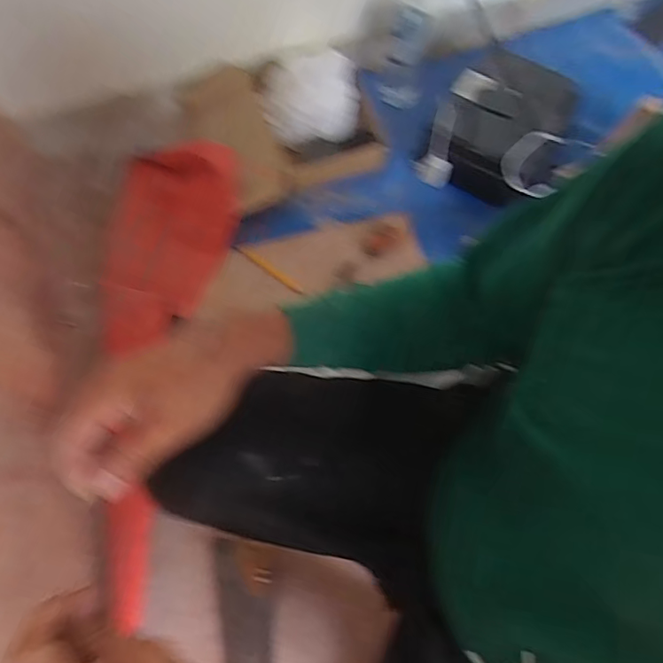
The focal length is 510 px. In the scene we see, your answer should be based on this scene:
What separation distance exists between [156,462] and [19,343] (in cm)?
56.4

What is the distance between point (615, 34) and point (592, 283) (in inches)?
42.15

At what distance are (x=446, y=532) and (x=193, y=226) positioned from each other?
78.0 cm

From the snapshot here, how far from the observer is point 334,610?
775 mm

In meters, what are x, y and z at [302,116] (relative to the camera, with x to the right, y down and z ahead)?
(-0.060, -0.445, 1.051)

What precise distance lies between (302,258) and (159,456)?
653 mm

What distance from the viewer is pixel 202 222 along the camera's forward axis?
101.9 centimetres

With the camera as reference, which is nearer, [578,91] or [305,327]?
[305,327]

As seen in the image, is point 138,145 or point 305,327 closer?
point 305,327

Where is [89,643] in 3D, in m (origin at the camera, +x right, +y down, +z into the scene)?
(-0.150, 0.193, 0.314)

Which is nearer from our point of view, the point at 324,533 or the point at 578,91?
the point at 324,533

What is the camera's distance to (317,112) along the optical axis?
3.436 ft

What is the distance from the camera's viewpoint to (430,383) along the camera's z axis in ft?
1.64

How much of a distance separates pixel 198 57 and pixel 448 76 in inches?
20.45

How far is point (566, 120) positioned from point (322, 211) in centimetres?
52.4

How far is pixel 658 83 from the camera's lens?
1042mm

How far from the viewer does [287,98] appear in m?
1.03

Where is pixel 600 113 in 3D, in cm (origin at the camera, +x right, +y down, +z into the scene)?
(54.1, -43.9, 102.0)

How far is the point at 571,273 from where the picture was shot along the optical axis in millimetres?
336

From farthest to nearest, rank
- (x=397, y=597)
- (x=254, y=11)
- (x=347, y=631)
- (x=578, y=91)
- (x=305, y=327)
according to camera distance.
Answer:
(x=578, y=91) > (x=254, y=11) > (x=347, y=631) > (x=397, y=597) > (x=305, y=327)

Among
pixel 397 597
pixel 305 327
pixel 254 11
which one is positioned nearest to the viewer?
pixel 305 327

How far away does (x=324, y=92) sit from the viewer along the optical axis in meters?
1.02

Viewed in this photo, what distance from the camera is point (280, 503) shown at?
451 millimetres
